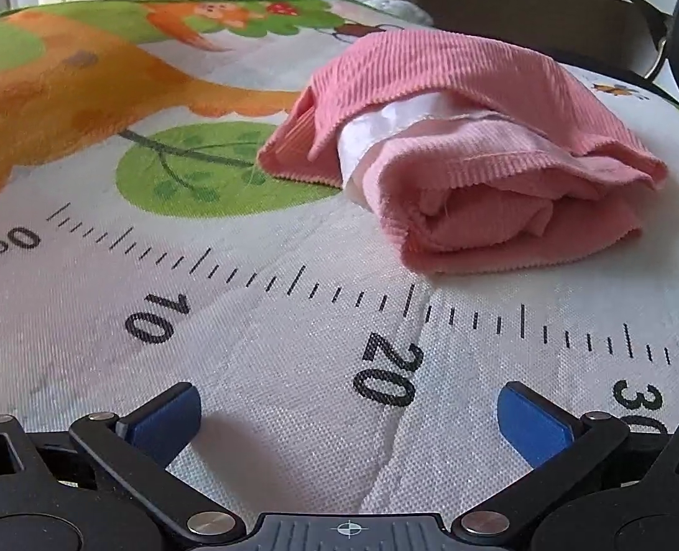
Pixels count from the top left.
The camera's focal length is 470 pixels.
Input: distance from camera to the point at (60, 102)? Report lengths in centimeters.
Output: ~30.3 centimeters.
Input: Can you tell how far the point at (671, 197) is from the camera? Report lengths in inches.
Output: ~10.5 inches.
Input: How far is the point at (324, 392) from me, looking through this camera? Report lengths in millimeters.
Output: ~156 millimeters.
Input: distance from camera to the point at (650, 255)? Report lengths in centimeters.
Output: ~21.7 centimeters.
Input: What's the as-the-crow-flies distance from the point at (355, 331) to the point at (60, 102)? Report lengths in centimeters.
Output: ~30.0 centimeters.
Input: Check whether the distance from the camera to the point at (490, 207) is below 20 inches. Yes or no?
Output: Yes.
